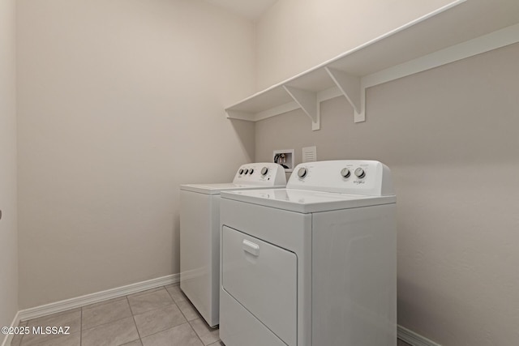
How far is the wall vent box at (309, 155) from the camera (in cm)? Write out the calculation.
Opposite edges: (309, 146), (309, 161)
Physical size: about 12.5 cm
Size in the image = 161 - 146 = 15 px
Focal length: about 250 px
Distance = focal length * physical size / size in the image = 250 * 12.5 / 15 = 208.3 cm
